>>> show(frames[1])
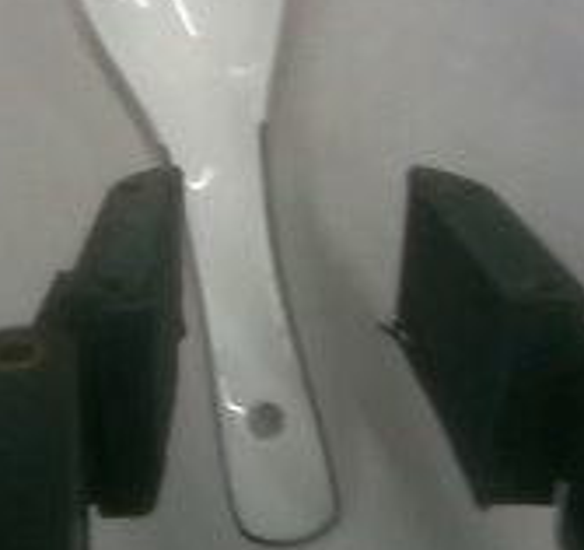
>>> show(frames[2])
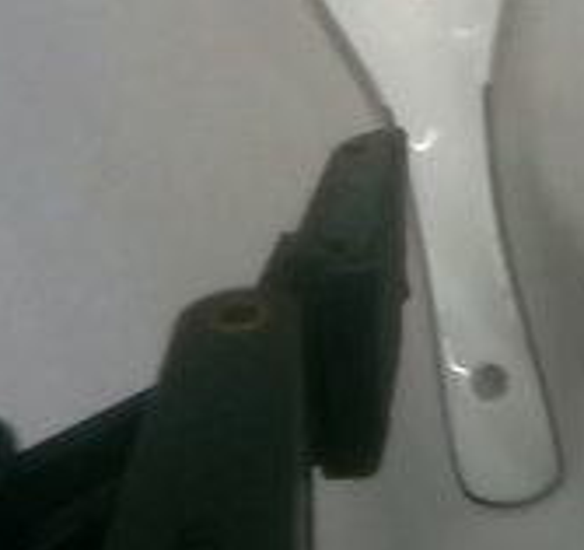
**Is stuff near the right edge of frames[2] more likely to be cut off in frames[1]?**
no

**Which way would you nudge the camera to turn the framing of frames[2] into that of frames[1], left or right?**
right

